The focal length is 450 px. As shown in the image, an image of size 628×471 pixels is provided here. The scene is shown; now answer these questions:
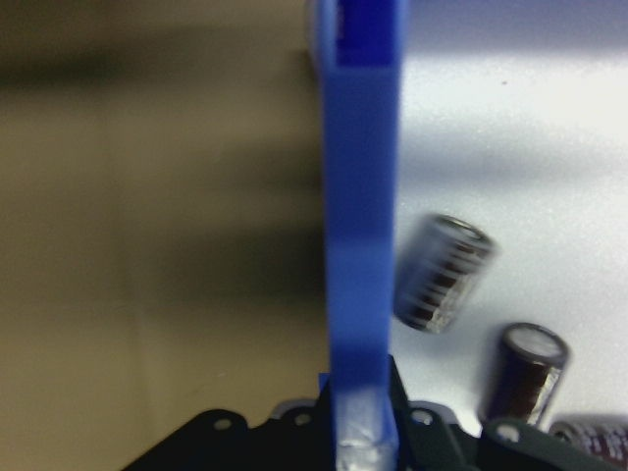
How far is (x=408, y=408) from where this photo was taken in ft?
0.382

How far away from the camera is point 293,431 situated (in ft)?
0.343

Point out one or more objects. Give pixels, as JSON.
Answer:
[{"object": "blue wall", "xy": [363, 245]}, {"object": "cylinders", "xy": [446, 275]}]

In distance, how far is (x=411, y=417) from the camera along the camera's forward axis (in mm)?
112

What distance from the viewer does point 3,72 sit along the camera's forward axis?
0.683 ft

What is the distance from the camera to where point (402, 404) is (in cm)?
11.9

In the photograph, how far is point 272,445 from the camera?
102 mm

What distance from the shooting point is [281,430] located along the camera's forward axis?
0.106 meters
